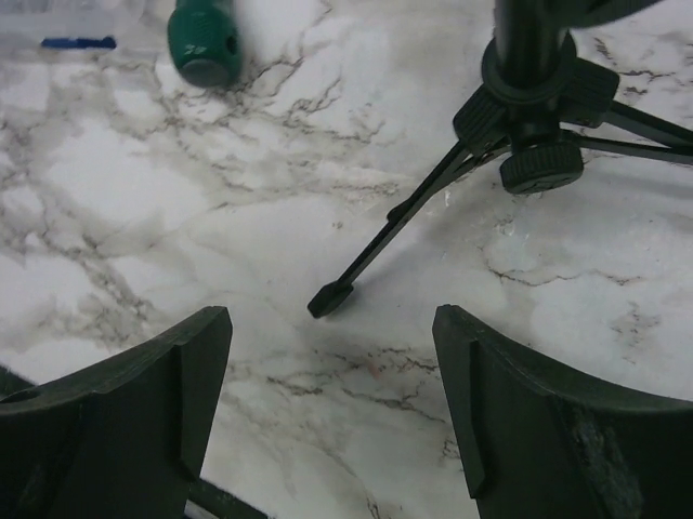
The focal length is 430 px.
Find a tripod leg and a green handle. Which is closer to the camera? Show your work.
Tripod leg: pixel (373, 251), depth ≈ 17.1 cm
Green handle: pixel (206, 43), depth ≈ 19.3 cm
Depths: 17.1 < 19.3
Closer: tripod leg
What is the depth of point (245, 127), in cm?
21.9
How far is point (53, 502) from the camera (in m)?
0.064
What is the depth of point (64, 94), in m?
0.267
